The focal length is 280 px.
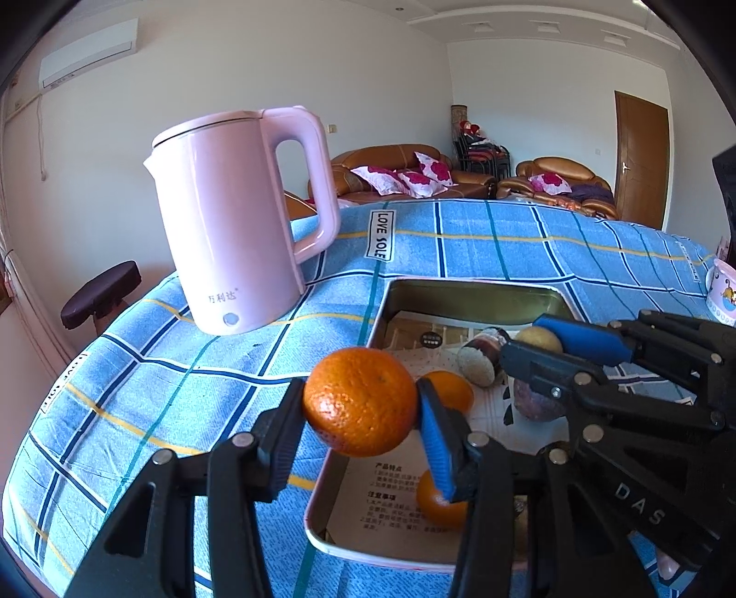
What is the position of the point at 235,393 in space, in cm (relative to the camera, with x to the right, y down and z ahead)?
(-9.7, 6.2, 19.8)

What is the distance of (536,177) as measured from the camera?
260.2cm

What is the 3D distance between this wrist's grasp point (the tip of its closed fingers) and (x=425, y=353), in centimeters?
10.1

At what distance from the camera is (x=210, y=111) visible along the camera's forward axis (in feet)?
4.841

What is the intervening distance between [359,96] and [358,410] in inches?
126.55

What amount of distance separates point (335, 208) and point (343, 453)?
9.74 inches

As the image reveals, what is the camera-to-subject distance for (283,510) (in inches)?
4.85

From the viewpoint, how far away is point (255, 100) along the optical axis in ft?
5.498

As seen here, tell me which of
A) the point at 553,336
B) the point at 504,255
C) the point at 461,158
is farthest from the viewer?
the point at 461,158

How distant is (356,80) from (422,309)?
313.1 centimetres

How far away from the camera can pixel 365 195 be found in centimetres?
207.2

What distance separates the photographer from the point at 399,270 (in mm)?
329

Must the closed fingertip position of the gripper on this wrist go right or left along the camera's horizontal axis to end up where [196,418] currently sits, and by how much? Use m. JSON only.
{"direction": "left", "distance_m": 0.124}

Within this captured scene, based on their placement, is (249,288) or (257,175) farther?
(249,288)

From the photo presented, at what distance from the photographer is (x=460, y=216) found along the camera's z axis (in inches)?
14.37

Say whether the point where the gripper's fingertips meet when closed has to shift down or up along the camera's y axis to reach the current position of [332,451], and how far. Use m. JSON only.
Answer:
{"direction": "down", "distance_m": 0.025}

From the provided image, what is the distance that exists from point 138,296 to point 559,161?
15.443ft

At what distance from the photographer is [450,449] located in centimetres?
7.3

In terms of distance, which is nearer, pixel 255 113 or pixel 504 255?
pixel 255 113

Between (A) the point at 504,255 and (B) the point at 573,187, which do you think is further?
(B) the point at 573,187

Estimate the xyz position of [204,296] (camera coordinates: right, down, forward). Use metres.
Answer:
(-0.156, -0.018, 0.250)

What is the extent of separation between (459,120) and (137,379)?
187.31 inches

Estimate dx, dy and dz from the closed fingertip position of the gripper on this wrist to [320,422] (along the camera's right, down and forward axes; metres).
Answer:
(-0.014, 0.005, -0.033)

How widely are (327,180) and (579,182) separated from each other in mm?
3809

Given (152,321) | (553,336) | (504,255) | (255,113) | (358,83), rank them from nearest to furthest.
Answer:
(553,336), (255,113), (152,321), (504,255), (358,83)

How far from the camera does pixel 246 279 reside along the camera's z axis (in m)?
0.254

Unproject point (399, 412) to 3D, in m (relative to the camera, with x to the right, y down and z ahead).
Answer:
(0.014, 0.036, 0.099)
